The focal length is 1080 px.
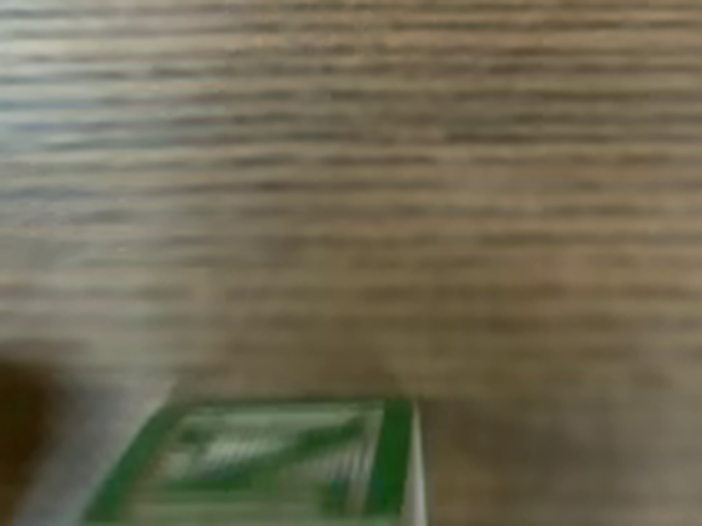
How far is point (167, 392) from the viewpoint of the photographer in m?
0.124

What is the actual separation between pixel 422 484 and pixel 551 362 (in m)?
0.021

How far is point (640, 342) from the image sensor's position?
11.6 centimetres

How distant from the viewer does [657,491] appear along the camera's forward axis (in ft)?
0.395

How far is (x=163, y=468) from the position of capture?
0.354ft

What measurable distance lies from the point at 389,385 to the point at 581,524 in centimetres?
2.7

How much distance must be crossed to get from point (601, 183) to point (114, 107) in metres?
0.052

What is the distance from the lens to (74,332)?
123 millimetres

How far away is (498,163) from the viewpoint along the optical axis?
112 millimetres

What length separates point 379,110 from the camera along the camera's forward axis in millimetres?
112

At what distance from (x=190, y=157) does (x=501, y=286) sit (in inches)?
1.42

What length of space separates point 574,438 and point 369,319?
0.088 feet

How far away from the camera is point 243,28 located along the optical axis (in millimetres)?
112

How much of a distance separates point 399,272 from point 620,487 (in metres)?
0.035

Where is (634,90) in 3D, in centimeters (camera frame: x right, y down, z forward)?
(2.9, -1.8, 10.9)

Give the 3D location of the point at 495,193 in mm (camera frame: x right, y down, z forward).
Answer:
(15, -7, 113)

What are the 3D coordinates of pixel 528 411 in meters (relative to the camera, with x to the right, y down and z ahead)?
(0.020, 0.017, 0.120)

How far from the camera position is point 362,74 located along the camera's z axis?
0.112m
